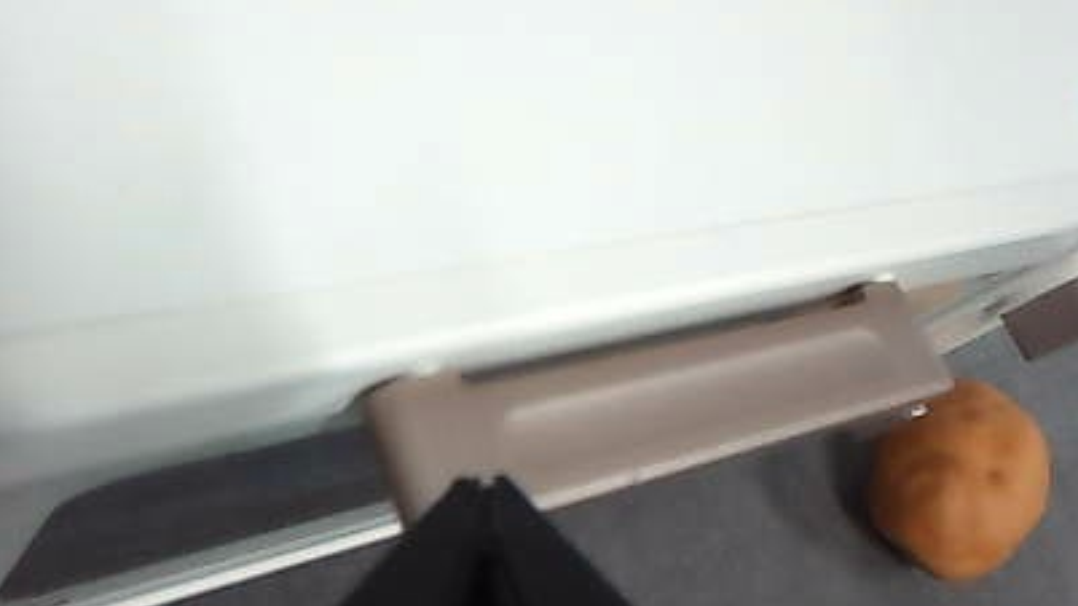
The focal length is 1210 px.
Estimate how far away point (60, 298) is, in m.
0.162
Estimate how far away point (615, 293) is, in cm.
20.8
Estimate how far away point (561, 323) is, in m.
0.202
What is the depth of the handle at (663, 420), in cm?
22.6
